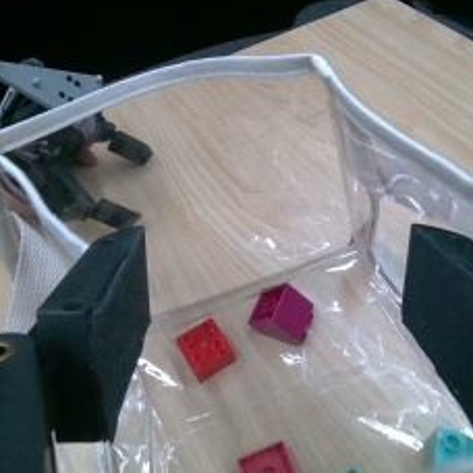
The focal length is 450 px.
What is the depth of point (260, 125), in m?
0.482
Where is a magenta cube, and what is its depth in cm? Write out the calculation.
Pixel: (283, 314)
Endpoints: (257, 301), (308, 323)
Span in pixels = √((308 − 257)² + (323 − 301)²) = 56 px
Physical span ≈ 4.2 cm
Depth = focal length × physical span ÷ span in pixels = 450 × 4.2 ÷ 56 = 33.8 cm
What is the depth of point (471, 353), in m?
0.076
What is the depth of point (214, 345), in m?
0.316
